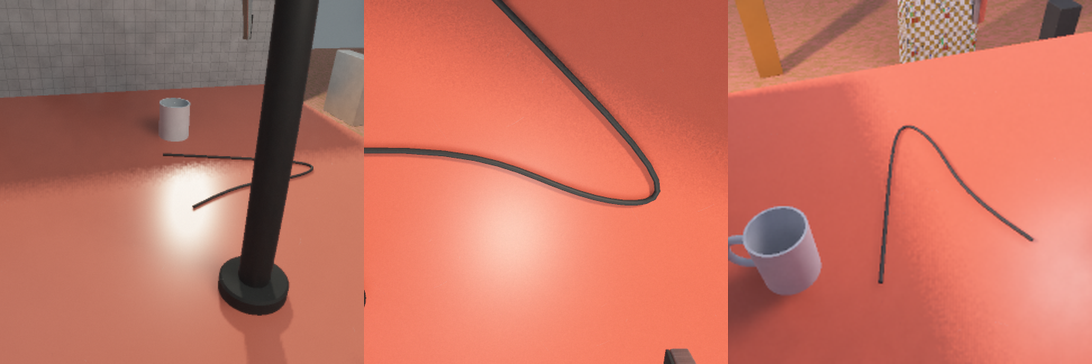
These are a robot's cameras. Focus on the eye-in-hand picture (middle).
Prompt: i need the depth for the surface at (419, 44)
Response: 34 cm.

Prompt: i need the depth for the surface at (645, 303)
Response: 47 cm.

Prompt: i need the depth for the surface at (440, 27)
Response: 33 cm.

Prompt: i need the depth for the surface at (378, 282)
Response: 45 cm.

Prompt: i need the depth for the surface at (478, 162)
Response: 39 cm.

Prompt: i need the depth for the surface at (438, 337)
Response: 49 cm.

